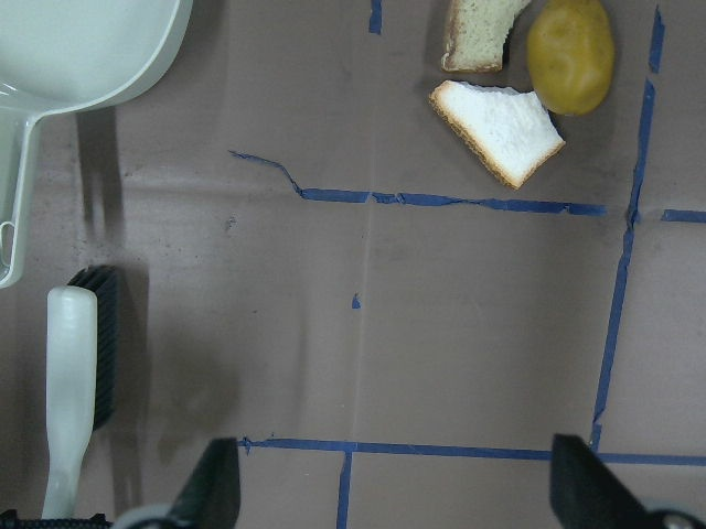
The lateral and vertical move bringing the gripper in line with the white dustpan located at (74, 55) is 24.6 centimetres to the left and 20.1 centimetres up.
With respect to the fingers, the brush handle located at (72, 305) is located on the left.
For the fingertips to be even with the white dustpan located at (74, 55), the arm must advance 28.7 centimetres.
